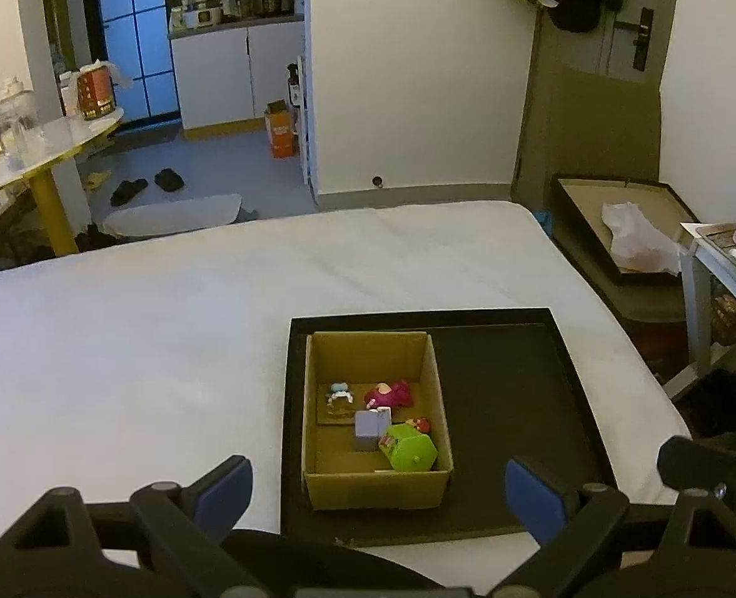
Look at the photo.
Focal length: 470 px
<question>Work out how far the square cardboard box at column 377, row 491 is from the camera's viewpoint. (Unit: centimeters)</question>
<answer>The depth is 43.9 centimeters.</answer>
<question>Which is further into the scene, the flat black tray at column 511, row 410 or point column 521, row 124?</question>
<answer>Point column 521, row 124 sits farther back.</answer>
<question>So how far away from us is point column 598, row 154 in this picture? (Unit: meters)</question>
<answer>Depth: 1.047 meters.</answer>
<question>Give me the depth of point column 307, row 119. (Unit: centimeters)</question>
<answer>I'd say 187.4 centimeters.</answer>
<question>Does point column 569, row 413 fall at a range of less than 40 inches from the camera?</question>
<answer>Yes</answer>
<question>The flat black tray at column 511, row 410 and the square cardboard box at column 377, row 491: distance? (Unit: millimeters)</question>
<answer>That's roughly 241 millimeters.</answer>
